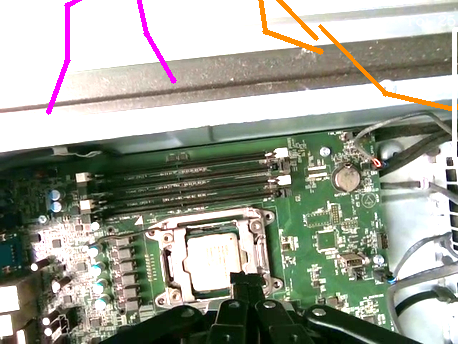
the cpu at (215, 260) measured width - 4.3cm.
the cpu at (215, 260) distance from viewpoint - 22.0cm.
